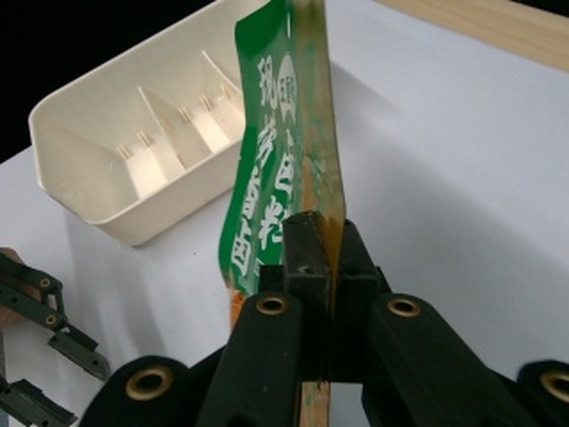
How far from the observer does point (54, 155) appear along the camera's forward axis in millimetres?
327

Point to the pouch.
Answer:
(285,152)

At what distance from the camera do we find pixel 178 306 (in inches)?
11.38

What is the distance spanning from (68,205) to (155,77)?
156 mm

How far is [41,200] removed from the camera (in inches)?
16.31

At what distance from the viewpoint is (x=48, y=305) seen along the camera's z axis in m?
0.235

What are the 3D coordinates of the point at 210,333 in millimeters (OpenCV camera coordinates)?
(-51, 84, 268)

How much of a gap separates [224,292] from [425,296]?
139mm

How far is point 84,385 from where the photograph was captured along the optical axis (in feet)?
0.904

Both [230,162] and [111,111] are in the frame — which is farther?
[111,111]

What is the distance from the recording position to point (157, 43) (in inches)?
14.02

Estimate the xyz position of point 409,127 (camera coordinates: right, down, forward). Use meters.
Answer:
(0.105, -0.072, 0.325)

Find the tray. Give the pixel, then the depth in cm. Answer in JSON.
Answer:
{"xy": [139, 141], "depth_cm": 40.4}

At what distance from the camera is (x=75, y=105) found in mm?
355

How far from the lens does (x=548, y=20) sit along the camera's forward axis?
0.387 metres

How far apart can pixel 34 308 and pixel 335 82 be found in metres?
0.318

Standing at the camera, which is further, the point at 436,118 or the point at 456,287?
the point at 436,118

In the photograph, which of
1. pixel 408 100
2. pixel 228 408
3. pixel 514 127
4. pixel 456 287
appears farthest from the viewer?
pixel 408 100

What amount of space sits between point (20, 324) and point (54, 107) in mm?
193
